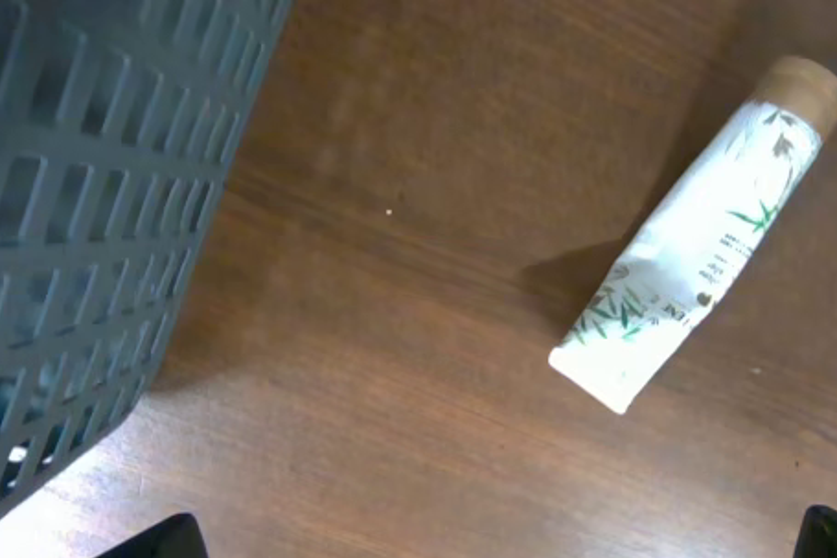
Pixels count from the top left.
Viewing the camera frame correctly, on which side of the gripper is the tube, right or left?
Answer: right
With the camera's leftward direction counted as positive, is the sideways correction the gripper needs to line up with the tube positive or negative?
Answer: negative
If the camera pans steadily, which direction, right or left, makes the grey basket at <85, 94> drop out of view soonest?
Answer: right
Would swinging the camera left bring the grey basket at <85, 94> closer to the middle of the image?
Answer: yes
